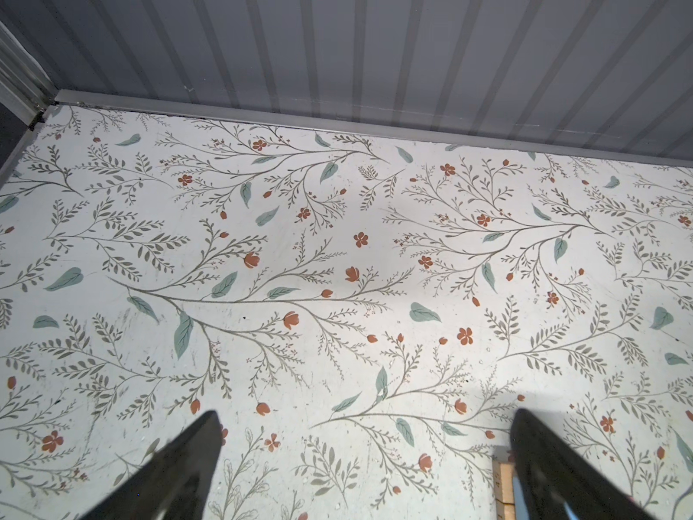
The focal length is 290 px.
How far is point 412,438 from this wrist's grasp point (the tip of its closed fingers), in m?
0.188

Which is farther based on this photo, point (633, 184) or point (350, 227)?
point (633, 184)

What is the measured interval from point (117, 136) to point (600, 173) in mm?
616

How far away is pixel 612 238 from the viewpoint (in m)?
0.326

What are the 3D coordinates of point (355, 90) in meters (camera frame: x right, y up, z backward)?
(0.013, 0.207, -0.381)

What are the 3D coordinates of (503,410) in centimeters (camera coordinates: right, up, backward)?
(14.4, -12.8, -25.7)

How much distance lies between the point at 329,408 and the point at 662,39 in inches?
18.93

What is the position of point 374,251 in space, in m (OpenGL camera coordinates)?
(0.032, 0.009, -0.318)

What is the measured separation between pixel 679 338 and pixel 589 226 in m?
0.136

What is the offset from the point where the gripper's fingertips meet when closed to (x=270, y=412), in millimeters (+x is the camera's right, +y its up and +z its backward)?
(-71, -72, -164)

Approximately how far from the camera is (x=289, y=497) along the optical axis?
0.769 feet

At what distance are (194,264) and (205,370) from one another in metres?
0.101

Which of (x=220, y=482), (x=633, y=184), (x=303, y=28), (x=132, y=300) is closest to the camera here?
(x=220, y=482)

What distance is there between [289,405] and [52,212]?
0.319 m

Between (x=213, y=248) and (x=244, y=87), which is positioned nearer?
(x=213, y=248)

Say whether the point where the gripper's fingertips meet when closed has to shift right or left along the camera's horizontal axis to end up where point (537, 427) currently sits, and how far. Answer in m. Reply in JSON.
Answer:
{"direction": "right", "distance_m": 0.048}

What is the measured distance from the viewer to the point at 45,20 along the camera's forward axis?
35.8 centimetres

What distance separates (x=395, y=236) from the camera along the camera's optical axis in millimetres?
326

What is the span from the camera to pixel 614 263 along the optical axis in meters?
0.314

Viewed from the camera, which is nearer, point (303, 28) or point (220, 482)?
point (220, 482)

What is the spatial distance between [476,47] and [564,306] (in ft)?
0.922

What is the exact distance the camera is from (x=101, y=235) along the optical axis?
32.3cm

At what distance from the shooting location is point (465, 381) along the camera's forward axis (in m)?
0.267

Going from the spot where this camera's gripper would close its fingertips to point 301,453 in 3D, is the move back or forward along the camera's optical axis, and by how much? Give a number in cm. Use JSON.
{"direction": "forward", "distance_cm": 15.2}

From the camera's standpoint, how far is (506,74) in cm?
33.5

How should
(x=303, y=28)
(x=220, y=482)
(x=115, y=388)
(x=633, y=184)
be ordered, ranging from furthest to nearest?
(x=633, y=184) > (x=303, y=28) > (x=115, y=388) > (x=220, y=482)

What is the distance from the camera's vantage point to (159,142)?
373mm
